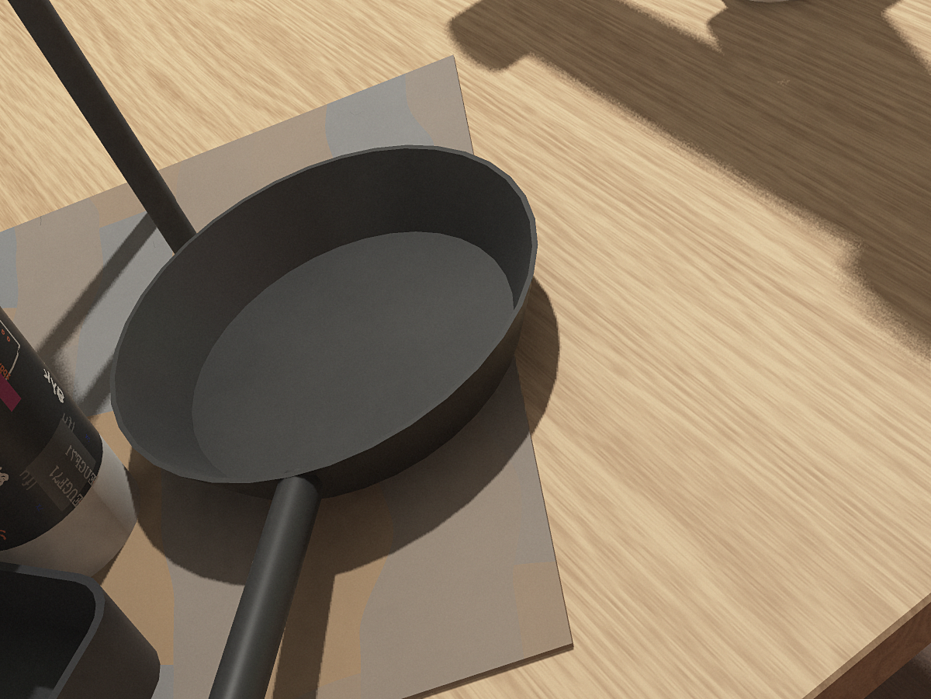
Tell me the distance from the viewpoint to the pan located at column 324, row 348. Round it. around 88 cm
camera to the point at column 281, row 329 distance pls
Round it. around 90 cm
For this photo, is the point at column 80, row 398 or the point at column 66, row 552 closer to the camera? the point at column 66, row 552
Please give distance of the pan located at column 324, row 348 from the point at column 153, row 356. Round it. around 9 cm
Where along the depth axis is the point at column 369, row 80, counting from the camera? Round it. around 106 cm
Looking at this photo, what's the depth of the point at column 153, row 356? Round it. around 88 cm
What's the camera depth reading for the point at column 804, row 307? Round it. around 78 cm
